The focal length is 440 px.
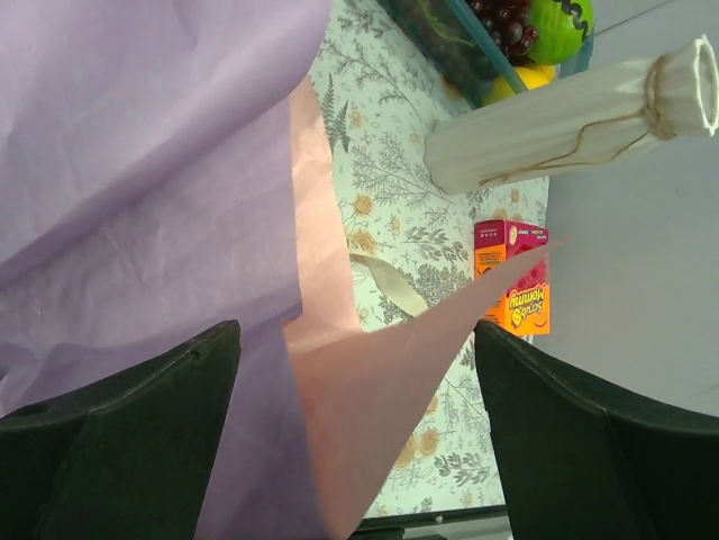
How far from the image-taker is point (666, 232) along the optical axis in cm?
55.8

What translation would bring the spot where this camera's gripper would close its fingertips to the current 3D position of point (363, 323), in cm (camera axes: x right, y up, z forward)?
(0.5, -2.6, 26.0)

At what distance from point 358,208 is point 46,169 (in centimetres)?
25.4

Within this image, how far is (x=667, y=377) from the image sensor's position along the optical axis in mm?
516

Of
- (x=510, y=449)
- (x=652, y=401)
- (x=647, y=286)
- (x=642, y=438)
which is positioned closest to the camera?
(x=642, y=438)

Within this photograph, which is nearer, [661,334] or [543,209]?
[661,334]

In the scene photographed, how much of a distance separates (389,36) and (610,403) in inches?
17.81

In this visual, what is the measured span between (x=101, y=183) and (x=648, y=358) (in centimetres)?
59.6

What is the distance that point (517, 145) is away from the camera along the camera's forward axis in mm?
393

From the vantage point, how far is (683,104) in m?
0.31

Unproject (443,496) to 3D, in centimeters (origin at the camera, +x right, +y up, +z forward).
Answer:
(9.0, -24.0, 47.6)

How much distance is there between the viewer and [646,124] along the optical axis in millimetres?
324

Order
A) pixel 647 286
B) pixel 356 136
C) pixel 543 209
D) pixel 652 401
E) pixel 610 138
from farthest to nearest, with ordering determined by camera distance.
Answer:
pixel 543 209
pixel 647 286
pixel 356 136
pixel 610 138
pixel 652 401

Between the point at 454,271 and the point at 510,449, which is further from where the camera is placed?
the point at 454,271

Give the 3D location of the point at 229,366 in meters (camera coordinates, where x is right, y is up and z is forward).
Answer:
(-0.041, -0.029, 0.139)

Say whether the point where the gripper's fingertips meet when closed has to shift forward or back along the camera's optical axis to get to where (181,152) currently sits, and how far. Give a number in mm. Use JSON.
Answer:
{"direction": "forward", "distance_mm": 102}

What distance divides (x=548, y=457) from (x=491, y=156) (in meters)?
0.37

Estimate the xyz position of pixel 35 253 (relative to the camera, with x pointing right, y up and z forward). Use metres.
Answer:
(-0.155, 0.010, 0.208)

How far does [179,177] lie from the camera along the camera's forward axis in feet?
0.93

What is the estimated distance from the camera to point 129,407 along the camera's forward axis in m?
0.08

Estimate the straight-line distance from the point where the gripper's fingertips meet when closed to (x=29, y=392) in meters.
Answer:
0.16

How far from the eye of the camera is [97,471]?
0.231 feet

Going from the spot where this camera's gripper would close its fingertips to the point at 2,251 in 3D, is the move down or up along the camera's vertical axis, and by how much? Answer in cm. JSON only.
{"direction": "up", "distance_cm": 3.0}

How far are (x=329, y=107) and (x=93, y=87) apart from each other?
0.21 metres

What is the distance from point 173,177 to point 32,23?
100 mm

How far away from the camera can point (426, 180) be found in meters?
0.47

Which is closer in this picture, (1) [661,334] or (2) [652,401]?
(2) [652,401]
